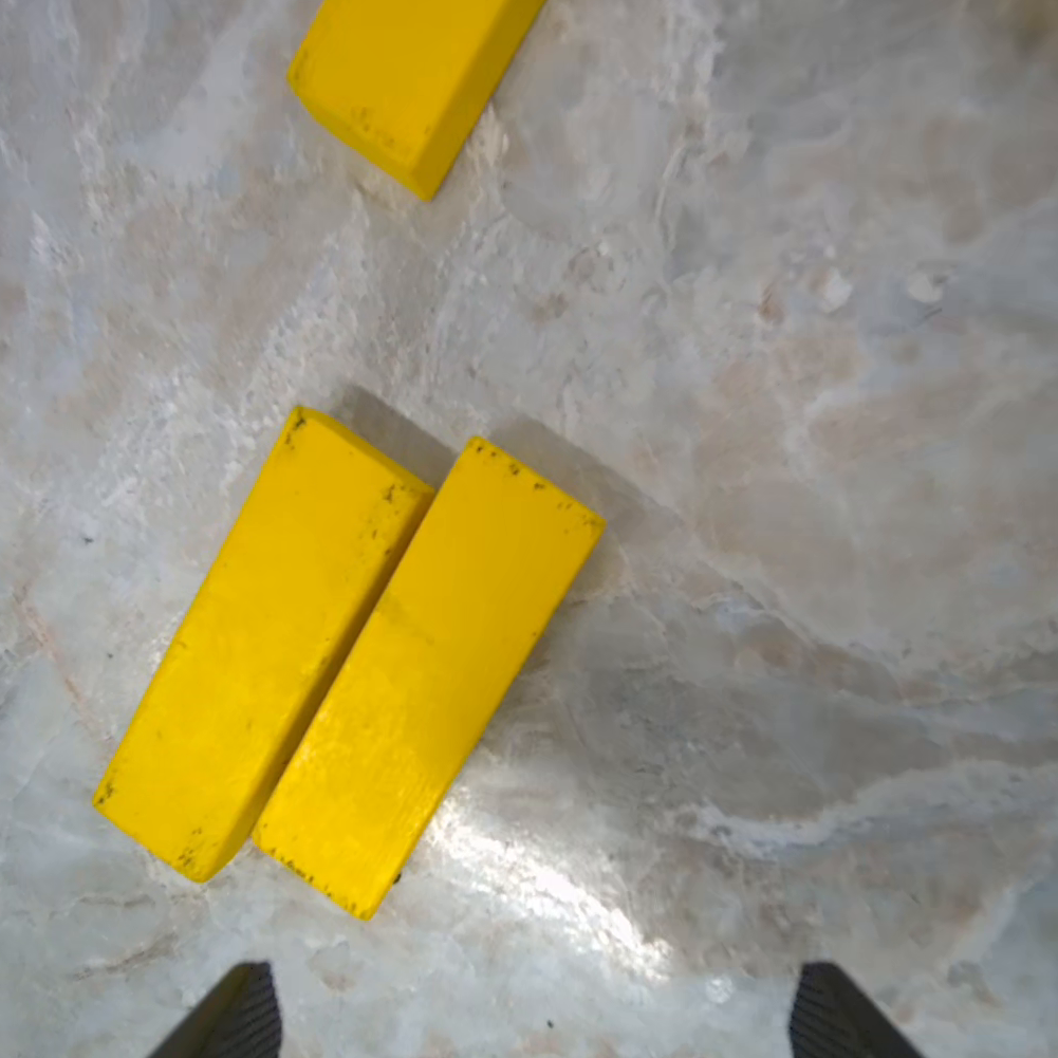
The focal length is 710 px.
Prompt: What would you say the width of the yellow block at (329, 513) is? Answer in cm. Roughly is fine.
Response: 3 cm

Prompt: Distance of the yellow bar at (413, 37) relative to the yellow block at (329, 513)? Answer in cm. Roughly is fine.
Response: 8 cm

Prompt: What's the end-to-end length of the yellow block at (329, 513)? Answer in cm. Roughly is fine.
Response: 9 cm

